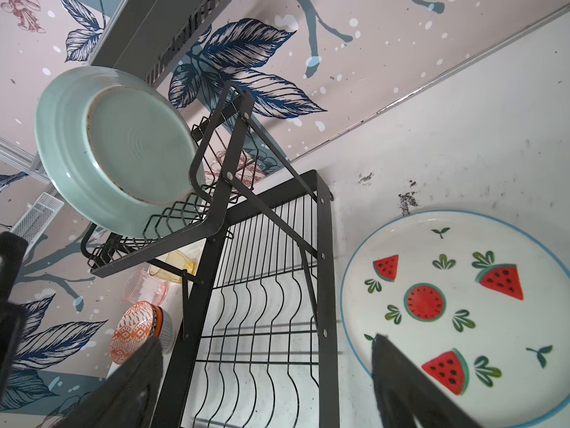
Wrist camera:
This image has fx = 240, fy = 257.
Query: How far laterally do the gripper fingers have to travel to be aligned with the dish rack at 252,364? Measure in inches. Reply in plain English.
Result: The left-right offset of the dish rack at 252,364 with respect to the end effector is 0.8 in to the left.
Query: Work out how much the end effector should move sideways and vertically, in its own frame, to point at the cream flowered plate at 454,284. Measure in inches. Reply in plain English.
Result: To center the cream flowered plate at 454,284 on the tool axis, the gripper moves 8.2 in to the right and 3.8 in down.
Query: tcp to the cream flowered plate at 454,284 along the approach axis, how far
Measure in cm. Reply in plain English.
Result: The cream flowered plate at 454,284 lies ahead of the gripper tips, along the gripper axis, by 13.6 cm.
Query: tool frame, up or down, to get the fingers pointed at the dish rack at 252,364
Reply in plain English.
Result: In the gripper frame, the vertical direction toward the dish rack at 252,364 is down.
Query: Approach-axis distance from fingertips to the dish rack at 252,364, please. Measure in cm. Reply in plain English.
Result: The forward offset of the dish rack at 252,364 from the gripper's fingertips along the tool axis is 17.1 cm.
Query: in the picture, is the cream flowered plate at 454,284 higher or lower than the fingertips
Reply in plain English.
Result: In the picture, the cream flowered plate at 454,284 appears higher than the fingertips.
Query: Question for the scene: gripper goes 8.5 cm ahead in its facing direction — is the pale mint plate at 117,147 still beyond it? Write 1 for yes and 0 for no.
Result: 1
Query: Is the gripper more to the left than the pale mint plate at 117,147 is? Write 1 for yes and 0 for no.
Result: 0
